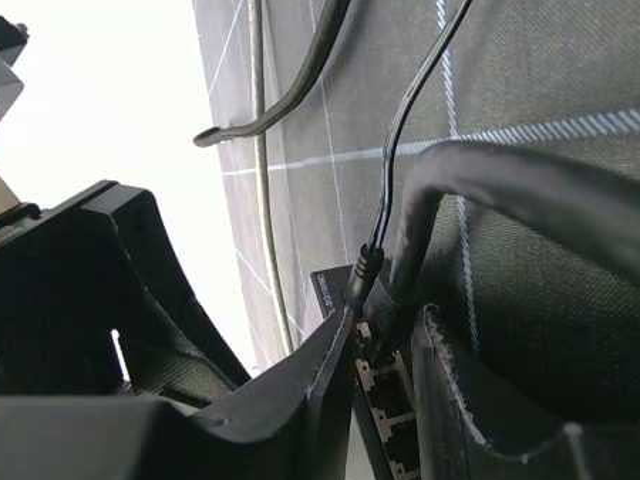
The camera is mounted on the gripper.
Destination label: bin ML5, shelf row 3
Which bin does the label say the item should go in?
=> Bin ML5.
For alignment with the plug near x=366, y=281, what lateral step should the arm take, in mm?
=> left by 4 mm
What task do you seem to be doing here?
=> I seem to be plugging a cable into, or unplugging it from, a black device with a row of ports.
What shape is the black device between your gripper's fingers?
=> It is a long, narrow rectangular block.
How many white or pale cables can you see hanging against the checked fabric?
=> One.
